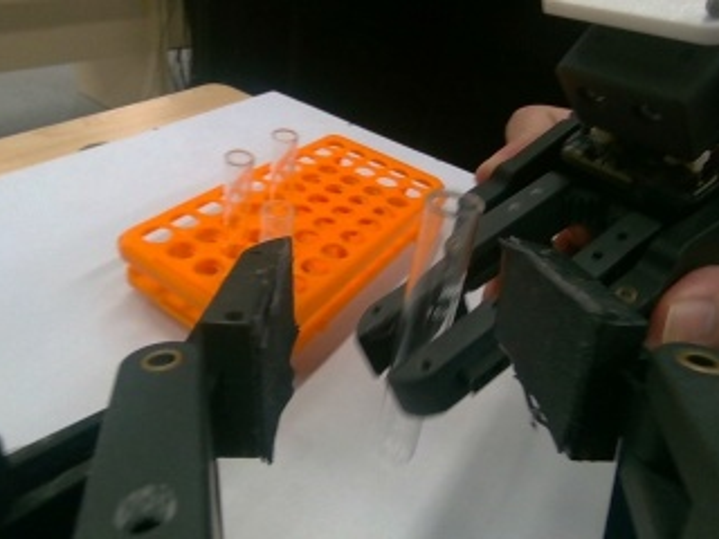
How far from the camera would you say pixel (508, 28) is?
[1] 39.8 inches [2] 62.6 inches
[1]
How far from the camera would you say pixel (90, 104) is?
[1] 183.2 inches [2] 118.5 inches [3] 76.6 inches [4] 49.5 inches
[3]
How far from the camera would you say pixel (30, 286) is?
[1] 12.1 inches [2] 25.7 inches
[1]
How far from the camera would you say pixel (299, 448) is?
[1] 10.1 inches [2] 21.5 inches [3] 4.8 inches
[1]
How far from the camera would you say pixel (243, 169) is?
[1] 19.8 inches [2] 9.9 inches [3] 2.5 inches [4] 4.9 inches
[2]
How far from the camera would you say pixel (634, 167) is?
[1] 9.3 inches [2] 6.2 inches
[2]
